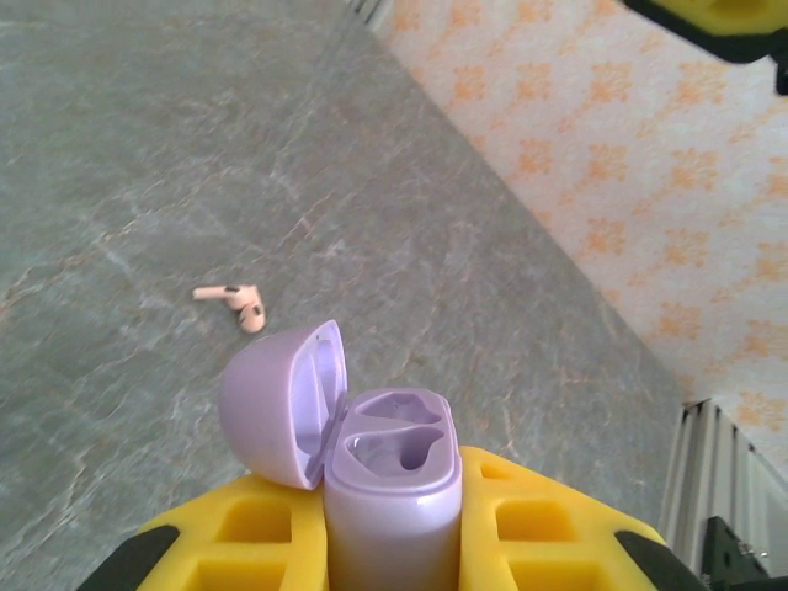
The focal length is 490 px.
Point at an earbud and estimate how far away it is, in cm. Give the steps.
Position in the image: (241, 298)
Endpoints: (214, 285), (265, 319)
Apparent size = √((265 - 214)² + (319 - 285)²) = 61 px
Real size ≈ 3.3 cm
Distance = focal length · real size / apparent size = 490 · 3.3 / 61 = 26.5 cm
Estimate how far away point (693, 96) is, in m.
0.540
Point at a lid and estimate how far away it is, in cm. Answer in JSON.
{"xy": [283, 393], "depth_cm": 6.4}
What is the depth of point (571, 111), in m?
0.615
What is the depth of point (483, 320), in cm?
41.8
